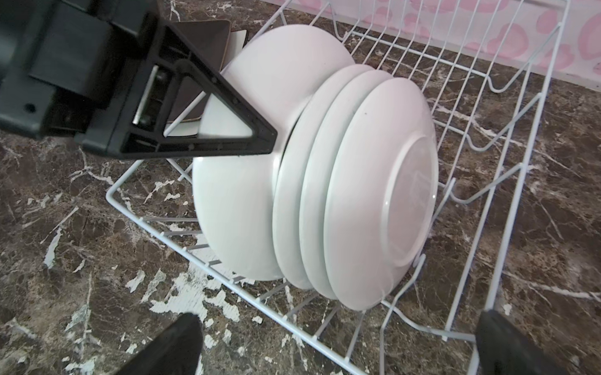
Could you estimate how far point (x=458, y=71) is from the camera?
0.419 m

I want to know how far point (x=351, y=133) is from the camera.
0.188 m

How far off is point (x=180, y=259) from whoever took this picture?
0.375 m

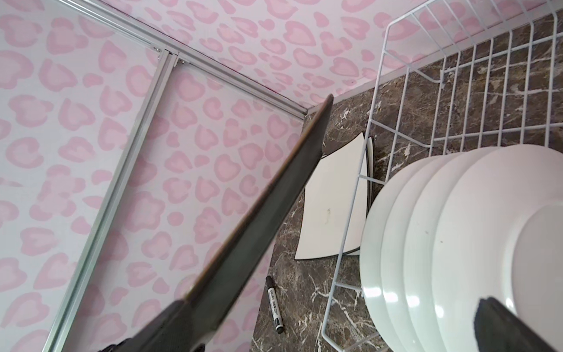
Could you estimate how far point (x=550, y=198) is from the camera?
0.181 m

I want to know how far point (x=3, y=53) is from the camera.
0.665 m

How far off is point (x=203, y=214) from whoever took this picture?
0.820 m

